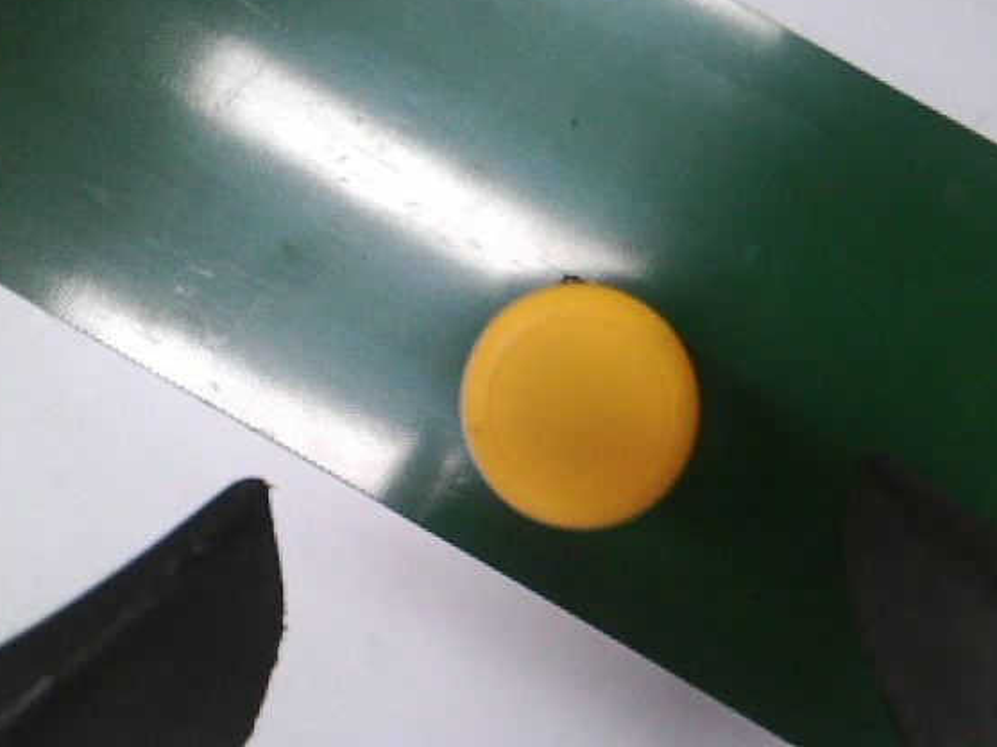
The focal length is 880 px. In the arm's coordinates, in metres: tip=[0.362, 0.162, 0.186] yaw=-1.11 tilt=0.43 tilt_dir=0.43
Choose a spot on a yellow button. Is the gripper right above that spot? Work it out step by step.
Yellow button: at (579, 389)
Spot straight below the gripper: (573, 498)
Gap right in the image ≈ 0.001 m
Gap up in the image ≈ 0.018 m
Image right, in the arm's axes = (cos(yaw), sin(yaw)) = (cos(-1.11), sin(-1.11)) = (0.445, -0.896)
Image up, in the arm's axes = (-sin(yaw), cos(yaw)) = (0.896, 0.445)
Move = gap right · image right + gap up · image up = 0.001 · (0.445, -0.896) + 0.018 · (0.896, 0.445) = (0.017, 0.007) m
New position = tip + move = (0.362, 0.162) + (0.017, 0.007) = (0.379, 0.169) m
Length of the move = √(0.017² + 0.007²) = 0.018 m
Lined up (within 0.02 m)? 0.018 < 0.02, so yes
